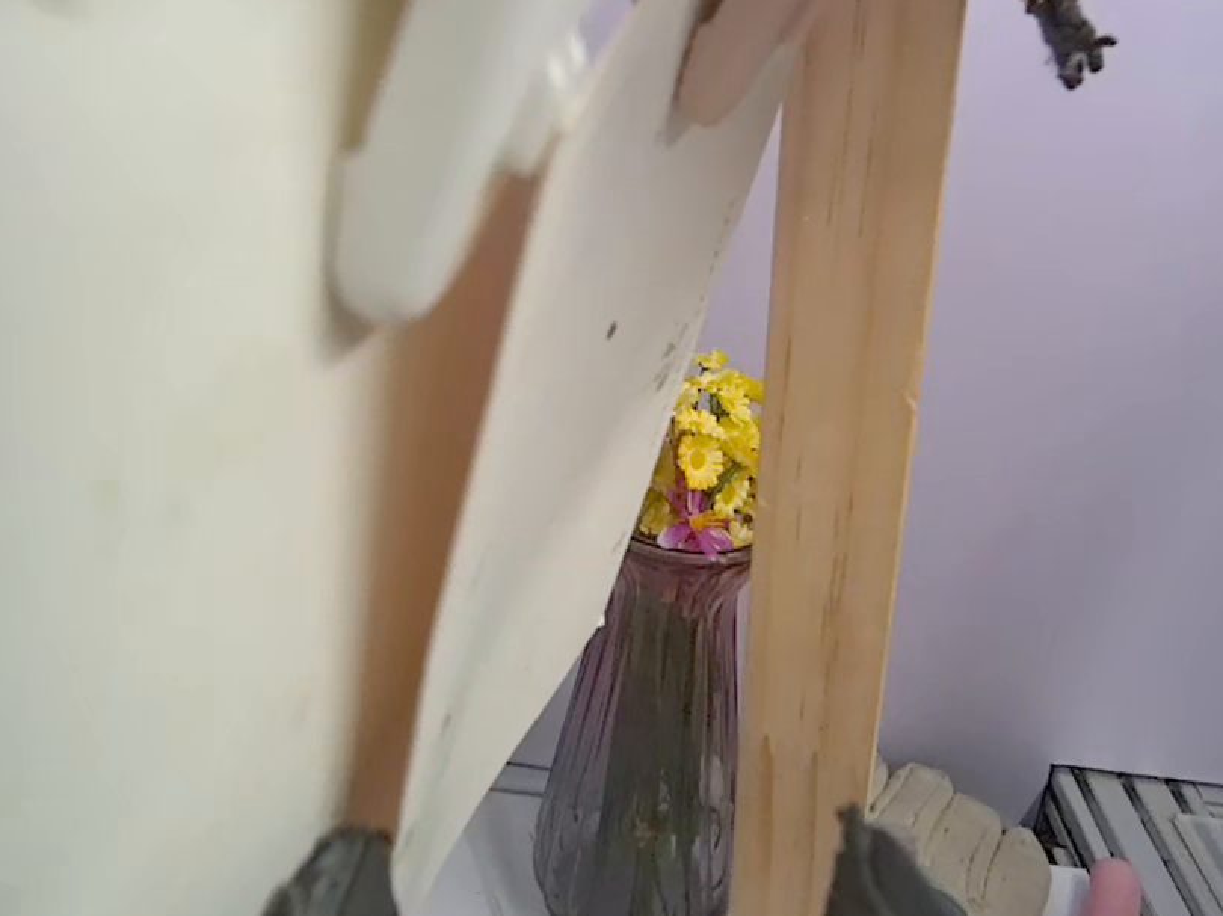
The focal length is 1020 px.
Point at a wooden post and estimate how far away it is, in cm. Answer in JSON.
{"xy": [865, 124], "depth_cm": 16.6}
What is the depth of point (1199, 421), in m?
0.57
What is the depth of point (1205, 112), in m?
0.52
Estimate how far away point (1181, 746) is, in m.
0.64
